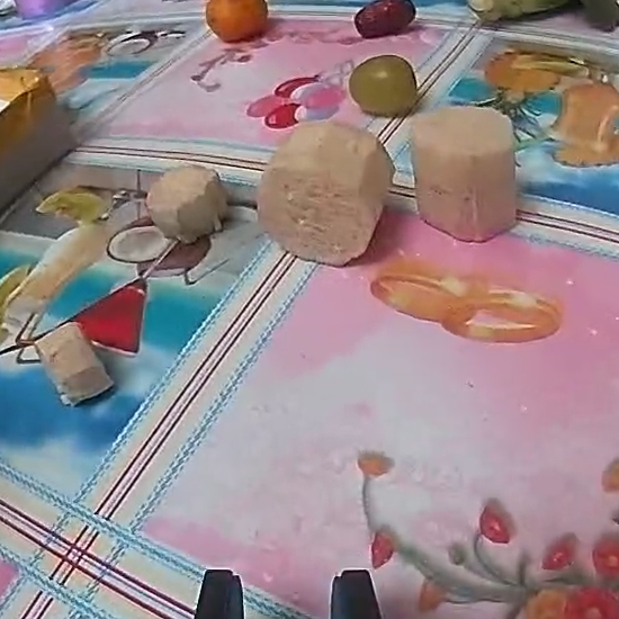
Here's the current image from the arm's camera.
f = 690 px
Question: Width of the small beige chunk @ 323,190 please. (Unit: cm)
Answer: 3.4cm

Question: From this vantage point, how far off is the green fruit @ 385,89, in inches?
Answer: 9.2in

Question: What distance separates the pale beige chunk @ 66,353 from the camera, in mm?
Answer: 179mm

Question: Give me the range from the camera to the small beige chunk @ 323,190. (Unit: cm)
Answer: 18.2cm

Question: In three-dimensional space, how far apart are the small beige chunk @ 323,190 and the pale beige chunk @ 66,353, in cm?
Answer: 8.2cm

